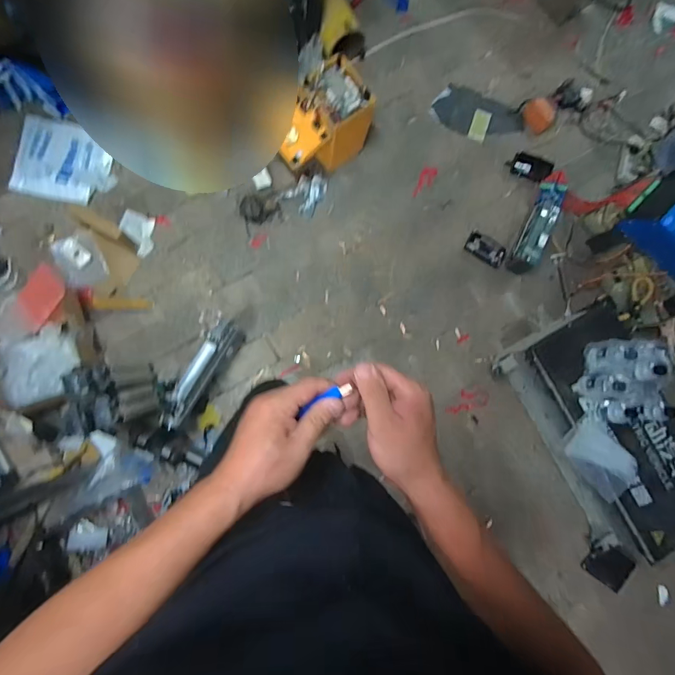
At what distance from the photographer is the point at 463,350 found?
1.487 m

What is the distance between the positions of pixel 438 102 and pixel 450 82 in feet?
0.332

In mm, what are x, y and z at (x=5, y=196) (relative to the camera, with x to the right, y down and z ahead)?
(-1155, -490, 1396)

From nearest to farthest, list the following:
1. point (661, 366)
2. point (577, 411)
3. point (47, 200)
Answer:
point (661, 366), point (577, 411), point (47, 200)

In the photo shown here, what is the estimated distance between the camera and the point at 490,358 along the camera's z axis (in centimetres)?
148.0

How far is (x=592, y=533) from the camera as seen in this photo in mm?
1391

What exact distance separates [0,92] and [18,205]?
1.346 ft

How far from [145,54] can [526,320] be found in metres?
1.597

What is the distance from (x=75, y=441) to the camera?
133.0 centimetres

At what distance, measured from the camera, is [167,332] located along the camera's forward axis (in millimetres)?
1408

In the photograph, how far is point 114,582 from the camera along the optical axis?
320 millimetres

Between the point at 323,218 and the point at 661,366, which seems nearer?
the point at 661,366

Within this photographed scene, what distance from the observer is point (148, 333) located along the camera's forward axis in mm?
1397

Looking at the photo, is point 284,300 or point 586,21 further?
point 586,21

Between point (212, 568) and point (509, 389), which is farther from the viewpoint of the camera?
point (509, 389)

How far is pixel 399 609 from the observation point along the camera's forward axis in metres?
0.294

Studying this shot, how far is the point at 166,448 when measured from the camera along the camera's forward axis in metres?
1.182

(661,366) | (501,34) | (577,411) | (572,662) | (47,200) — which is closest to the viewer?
(572,662)

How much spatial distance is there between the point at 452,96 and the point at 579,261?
849mm

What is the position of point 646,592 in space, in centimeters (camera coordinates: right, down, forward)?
(114.1, 94.3, 143.5)

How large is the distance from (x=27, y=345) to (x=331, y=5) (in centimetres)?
153.2

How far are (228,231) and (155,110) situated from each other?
461mm

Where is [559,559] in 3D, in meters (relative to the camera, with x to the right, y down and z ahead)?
(0.826, 0.828, 1.447)
